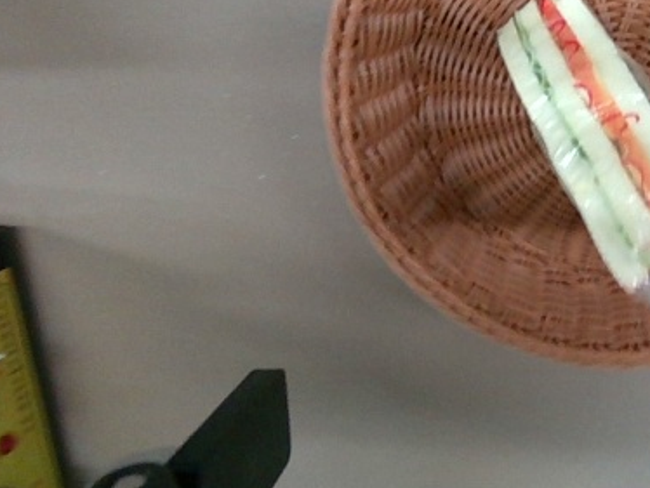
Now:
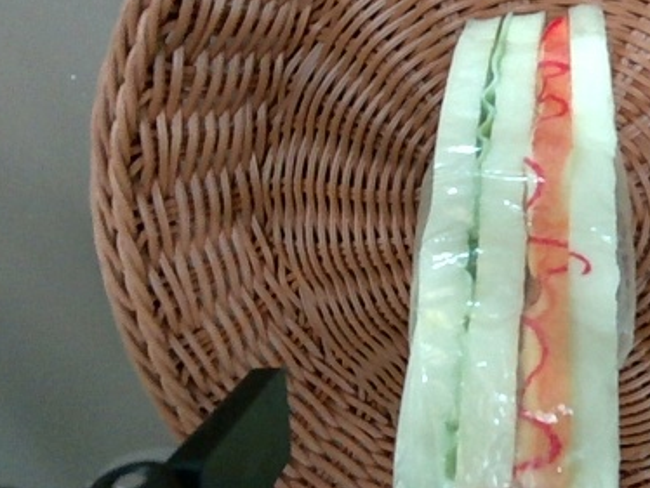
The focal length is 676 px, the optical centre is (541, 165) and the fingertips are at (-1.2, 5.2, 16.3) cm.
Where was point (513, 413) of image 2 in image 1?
[642, 204]
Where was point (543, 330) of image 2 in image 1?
[633, 160]
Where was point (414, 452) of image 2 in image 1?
[608, 248]
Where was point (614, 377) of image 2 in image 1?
out of view
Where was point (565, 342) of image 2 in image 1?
[646, 158]
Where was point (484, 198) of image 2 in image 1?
[566, 118]
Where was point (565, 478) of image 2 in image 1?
out of view
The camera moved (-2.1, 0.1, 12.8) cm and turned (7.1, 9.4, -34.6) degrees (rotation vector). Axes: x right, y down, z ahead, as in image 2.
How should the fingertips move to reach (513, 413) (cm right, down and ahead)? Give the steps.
Match in image 1: (642, 204)
Lens distortion: small
With the camera's turn undone = (642, 204) rotated by (-7.1, -9.4, 34.6) degrees = (472, 302)
Disparity in y = 302 - 413 = -111 px
Pixels from centre = 302 - 165 = 137 px
Depth = (focal length × move down - pixels from centre × move ahead) / disparity = (676 × 0.1 - 137 × 12.8) / (-111) = (67.6 - 1753.6) / (-111) = -1686 / (-111) = 15.2 cm
Right of the camera = (x - centre x) × depth / focal length = (513 - 541) × 15.2 / 676 = -0.6 cm
Down from the camera = (y - centre y) × depth / focal length = (413 - 165) × 15.2 / 676 = 5.6 cm
From the fingertips = (right, down, depth) - fingertips = (-0.6, 5.6, 15.2) - (-1.2, 5.2, 16.3) = (0.6, 0.4, -1.1) cm
Between the fingers? yes
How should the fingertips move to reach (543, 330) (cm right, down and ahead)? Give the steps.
Match in image 1: (633, 160)
Lens distortion: small
With the camera's turn undone = (633, 160) rotated by (-7.1, -9.4, 34.6) degrees = (490, 260)
Disparity in y = 260 - 330 = -70 px
Pixels from centre = 260 - 165 = 95 px
Depth = (focal length × move down - pixels from centre × move ahead) / disparity = (676 × 0.1 - 95 × 12.8) / (-70) = (67.6 - 1216) / (-70) = -1148.4 / (-70) = 16.4 cm
Right of the camera = (x - centre x) × depth / focal length = (543 - 541) × 16.4 / 676 = 0.0 cm
Down from the camera = (y - centre y) × depth / focal length = (330 - 165) × 16.4 / 676 = 4.0 cm
From the fingertips = (right, down, depth) - fingertips = (0.0, 4.0, 16.4) - (-1.2, 5.2, 16.3) = (1.2, -1.2, 0.1) cm
Between the fingers? maybe
